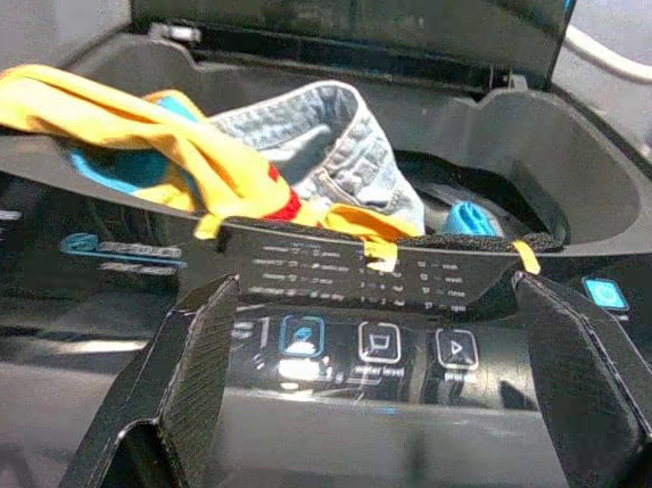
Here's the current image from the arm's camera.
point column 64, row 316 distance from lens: 17.5 centimetres
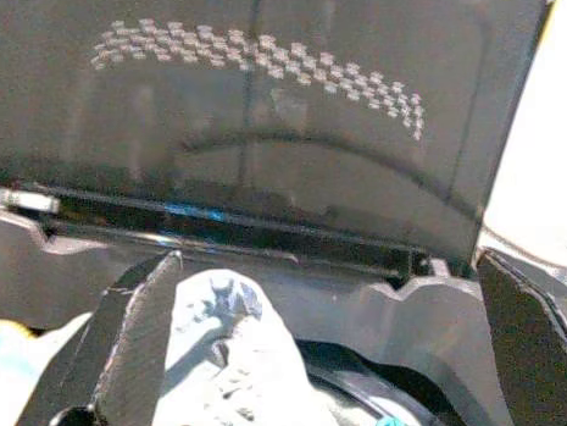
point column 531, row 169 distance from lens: 65.8 centimetres
